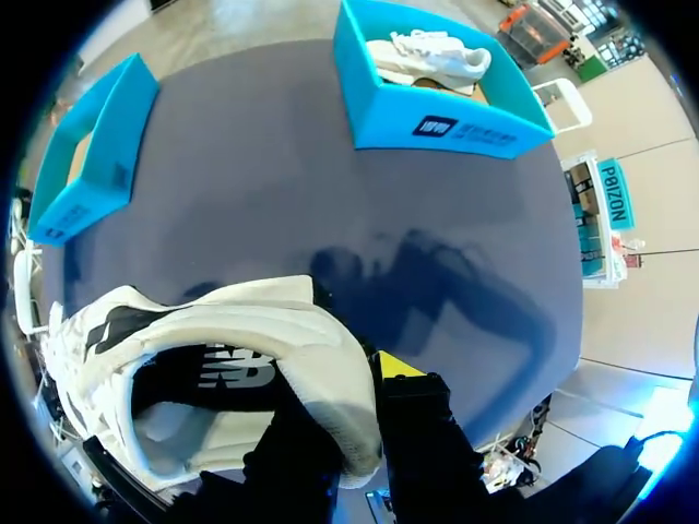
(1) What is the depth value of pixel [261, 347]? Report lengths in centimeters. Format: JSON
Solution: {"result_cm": 7.5}
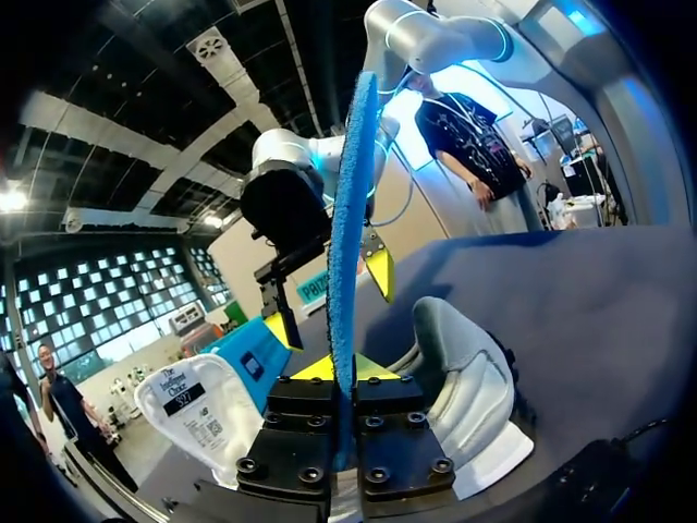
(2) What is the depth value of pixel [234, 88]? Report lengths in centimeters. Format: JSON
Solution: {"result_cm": 352.6}
